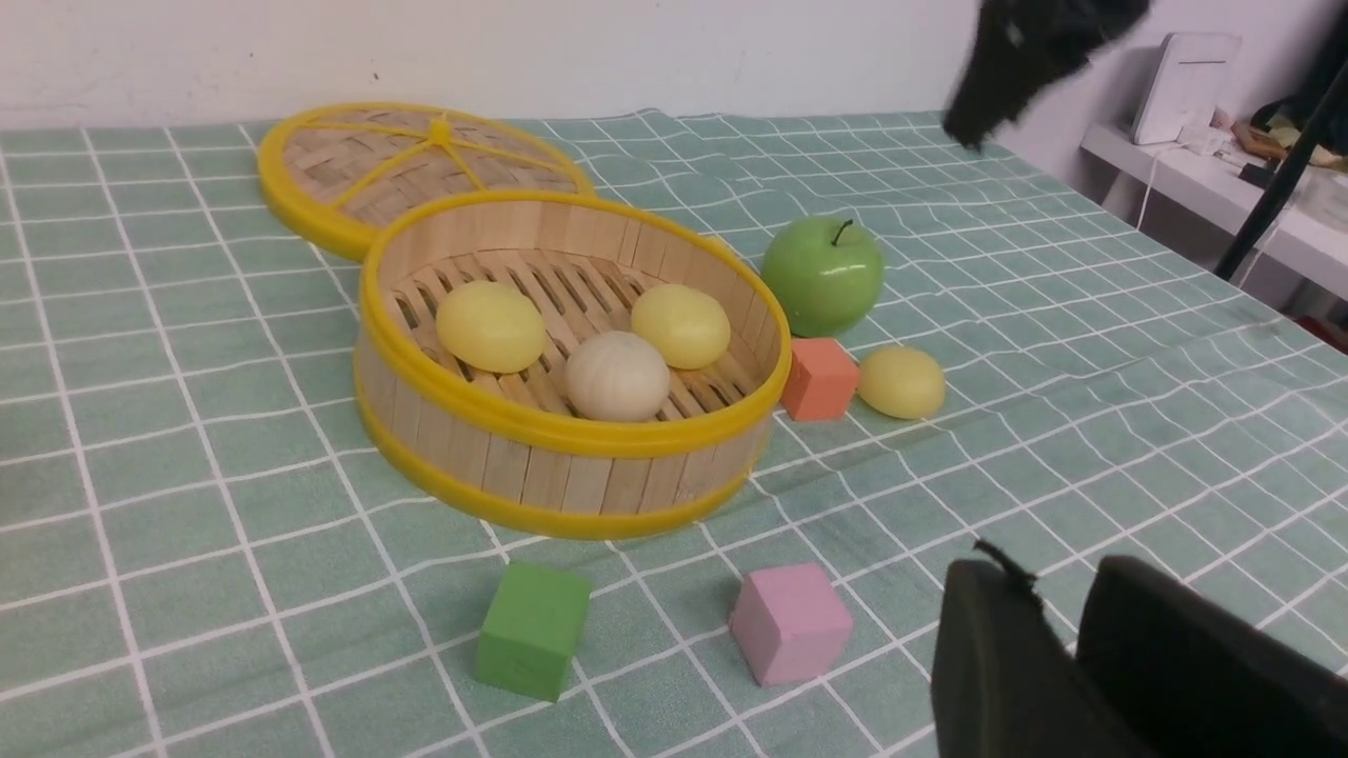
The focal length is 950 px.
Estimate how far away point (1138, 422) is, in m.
0.659
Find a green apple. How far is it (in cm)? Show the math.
Pixel: (821, 272)
Endpoints: (798, 220), (854, 324)
Apparent span = sqrt((854 - 798)^2 + (324 - 220)^2) = 118 px
Actual span ≈ 7.8 cm
Depth = focal length * actual span / apparent span = 950 * 7.8 / 118 = 62.8 cm
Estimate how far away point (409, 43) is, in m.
0.727
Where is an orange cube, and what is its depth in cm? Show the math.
Pixel: (826, 375)
Endpoints: (814, 420), (830, 338)
Apparent span = sqrt((830 - 814)^2 + (420 - 338)^2) = 84 px
Actual span ≈ 5.0 cm
Depth = focal length * actual span / apparent span = 950 * 5.0 / 84 = 56.5 cm
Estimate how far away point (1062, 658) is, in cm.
9.2
